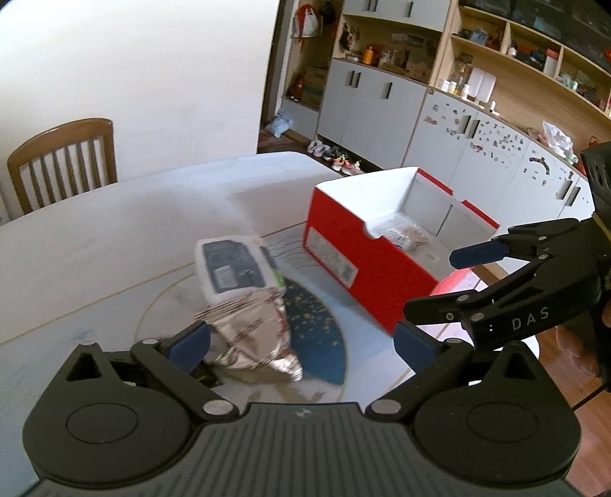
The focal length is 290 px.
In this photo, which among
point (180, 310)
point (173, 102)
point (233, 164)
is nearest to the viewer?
point (180, 310)

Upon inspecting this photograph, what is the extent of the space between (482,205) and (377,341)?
5.921 ft

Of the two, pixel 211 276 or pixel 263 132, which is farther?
pixel 263 132

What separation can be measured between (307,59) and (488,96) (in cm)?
183.1

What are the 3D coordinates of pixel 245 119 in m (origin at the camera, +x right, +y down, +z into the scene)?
(-0.275, -0.650, 1.261)

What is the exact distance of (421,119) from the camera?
179.3cm

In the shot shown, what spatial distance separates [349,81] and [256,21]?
1.415 meters

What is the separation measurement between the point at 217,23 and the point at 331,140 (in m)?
1.807

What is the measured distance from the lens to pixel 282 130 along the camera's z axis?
2838 mm

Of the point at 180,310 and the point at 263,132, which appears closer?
the point at 180,310

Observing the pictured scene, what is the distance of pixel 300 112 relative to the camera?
2685mm

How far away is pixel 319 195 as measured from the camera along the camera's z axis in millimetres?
373

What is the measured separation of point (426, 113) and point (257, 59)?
51.16 inches

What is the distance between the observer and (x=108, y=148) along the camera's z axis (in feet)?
2.738

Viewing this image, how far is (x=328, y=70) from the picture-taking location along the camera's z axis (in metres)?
2.230

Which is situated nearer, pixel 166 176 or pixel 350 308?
pixel 350 308

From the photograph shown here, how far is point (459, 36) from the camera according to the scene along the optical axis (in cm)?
135.0

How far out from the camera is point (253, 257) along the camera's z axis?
1.146 feet

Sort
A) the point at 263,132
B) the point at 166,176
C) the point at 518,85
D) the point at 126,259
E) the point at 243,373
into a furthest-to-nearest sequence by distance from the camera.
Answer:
1. the point at 263,132
2. the point at 518,85
3. the point at 166,176
4. the point at 126,259
5. the point at 243,373

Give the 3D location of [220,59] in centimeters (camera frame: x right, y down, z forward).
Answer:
(-34.9, -82.8, 97.6)

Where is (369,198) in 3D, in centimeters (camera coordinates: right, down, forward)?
(11.7, -9.5, 47.8)

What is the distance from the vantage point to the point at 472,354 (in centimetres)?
8.0

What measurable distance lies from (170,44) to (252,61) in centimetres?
40.1
